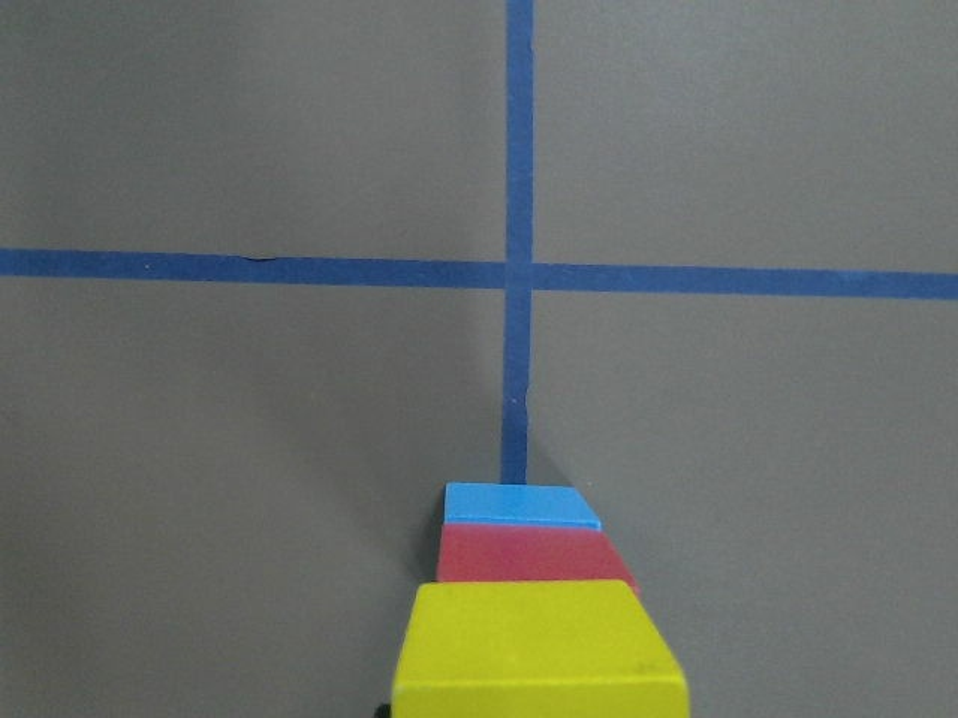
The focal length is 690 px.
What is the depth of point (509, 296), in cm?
26.1
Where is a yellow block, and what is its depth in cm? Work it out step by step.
Pixel: (536, 649)
Opposite edges: (403, 649), (668, 649)
Size in the image = 668 - 403 = 265 px
Physical size ≈ 5.0 cm
Distance = focal length × physical size / size in the image = 690 × 5.0 / 265 = 13.0 cm
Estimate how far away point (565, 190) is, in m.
0.259
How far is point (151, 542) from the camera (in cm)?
26.3
